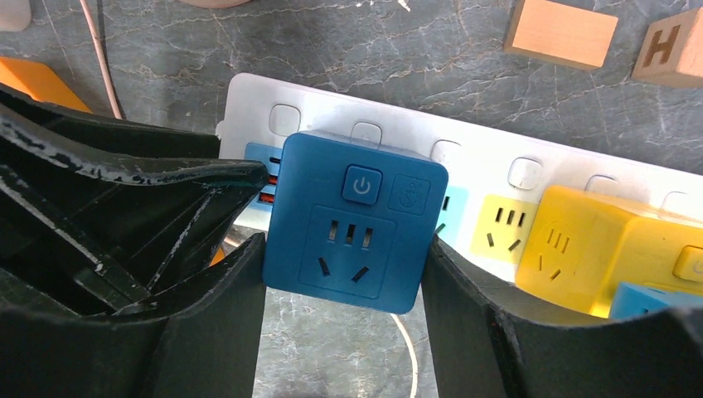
> If you scatter-plot the objects' pixel coordinates on matplotlib's default y-up axes without inverting them, which of the yellow cube plug at [580, 249] or the white power strip is plotted higher?
A) the yellow cube plug
B) the white power strip
A
> In a swap of the white power strip and the blue cube plug at [356, 220], is the blue cube plug at [356, 220]'s trip across the image toward the right or left?
A) right
B) left
A
> With a horizontal ruler's zero at the left edge of the photo, which has the smaller reading, the yellow cube plug at [580, 249] or the blue cube plug at [356, 220]?
A) the yellow cube plug
B) the blue cube plug
B
